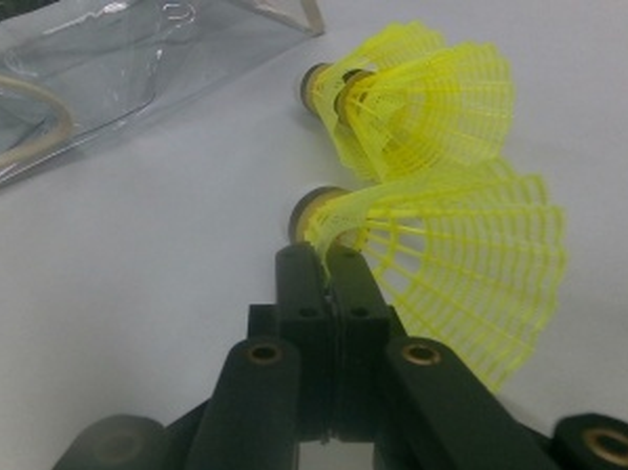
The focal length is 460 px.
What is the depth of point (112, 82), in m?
0.311
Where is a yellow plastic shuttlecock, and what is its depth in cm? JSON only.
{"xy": [442, 122], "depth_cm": 20.0}
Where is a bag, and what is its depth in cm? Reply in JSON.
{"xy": [74, 68], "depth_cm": 33.7}
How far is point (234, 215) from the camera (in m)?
0.207
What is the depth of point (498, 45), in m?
0.265
